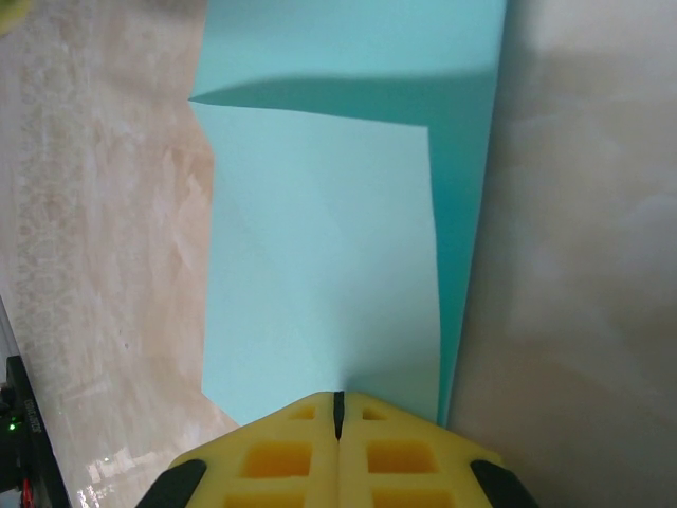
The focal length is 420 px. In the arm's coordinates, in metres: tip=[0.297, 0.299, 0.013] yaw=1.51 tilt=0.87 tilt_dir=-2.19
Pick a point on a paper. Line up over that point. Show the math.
Paper: at (325, 298)
Spot straight below the gripper: (355, 409)
Error right in the picture ≈ -0.007 m
Error up in the picture ≈ 0.026 m
Picture right, in the arm's axes = (cos(yaw), sin(yaw)) = (cos(1.51), sin(1.51)) = (0.061, 0.998)
Picture up, in the arm's axes = (-sin(yaw), cos(yaw)) = (-0.998, 0.061)
Move = error right × picture right + error up × picture up = -0.007 × (0.061, 0.998) + 0.026 × (-0.998, 0.061) = (-0.026, -0.005) m
Goal = tip + move = (0.297, 0.299) + (-0.026, -0.005) = (0.271, 0.294) m
Length of the move = √((-0.026)² + (-0.005)²) = 0.026 m
Already lined up (within 0.02 m)? 0.026 ≥ 0.02, so no
